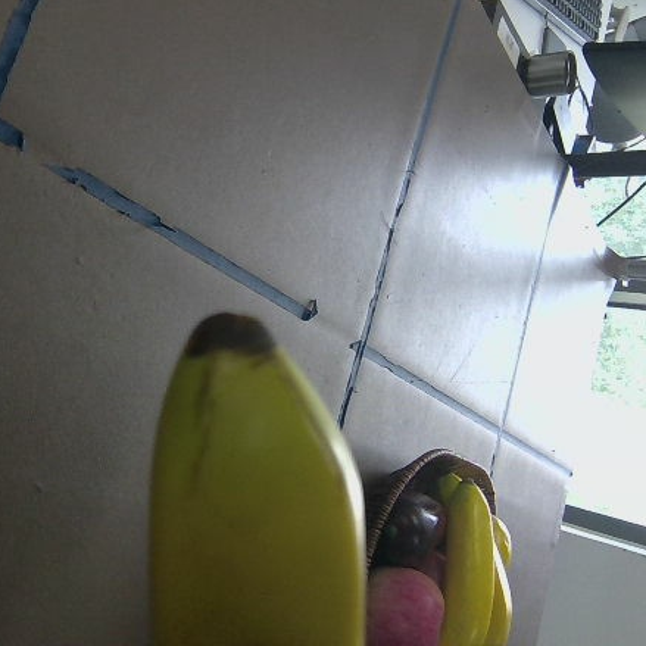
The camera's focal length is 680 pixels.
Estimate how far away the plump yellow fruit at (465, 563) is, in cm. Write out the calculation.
Real span ~ 4.4 cm
Edges: (446, 563), (493, 565)
Span in the image = sqrt((493 - 446)**2 + (565 - 563)**2) = 47 px
Distance = focal length * real span / span in the image = 680 * 4.4 / 47 = 63.7 cm
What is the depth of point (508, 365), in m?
0.90
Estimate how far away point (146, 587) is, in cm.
43.9
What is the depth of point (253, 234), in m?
0.48
